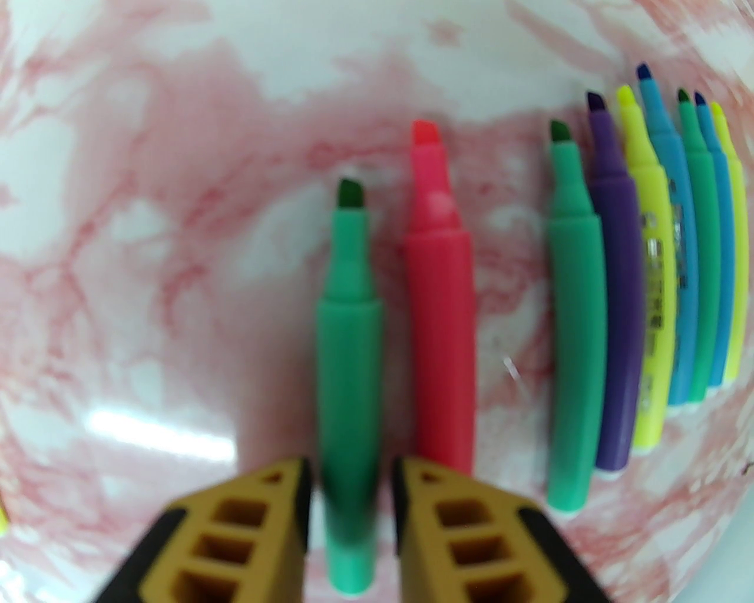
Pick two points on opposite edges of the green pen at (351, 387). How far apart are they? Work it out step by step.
True span: about 1.4 cm
Edges: (317, 387), (381, 388)
Span in pixels = sqrt((381 - 317)^2 + (388 - 387)^2) = 64 px
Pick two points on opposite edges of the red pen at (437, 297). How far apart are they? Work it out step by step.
True span: about 1.4 cm
Edges: (410, 299), (474, 295)
Span in pixels = sqrt((474 - 410)^2 + (299 - 295)^2) = 64 px
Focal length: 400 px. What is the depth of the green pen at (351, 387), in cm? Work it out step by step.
Distance = focal length * true span / span in pixels = 400 * 1.4 / 64 = 8.8 cm
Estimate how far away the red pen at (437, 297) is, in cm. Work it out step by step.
Distance = focal length * true span / span in pixels = 400 * 1.4 / 64 = 8.8 cm
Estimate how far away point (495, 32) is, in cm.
8.7
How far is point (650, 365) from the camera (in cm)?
9.0
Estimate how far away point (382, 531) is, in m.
0.104
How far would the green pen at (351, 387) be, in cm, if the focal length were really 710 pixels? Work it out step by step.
Distance = focal length * true span / span in pixels = 710 * 1.4 / 64 = 15.5 cm
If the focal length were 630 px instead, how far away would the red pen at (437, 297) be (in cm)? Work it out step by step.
Distance = focal length * true span / span in pixels = 630 * 1.4 / 64 = 13.8 cm
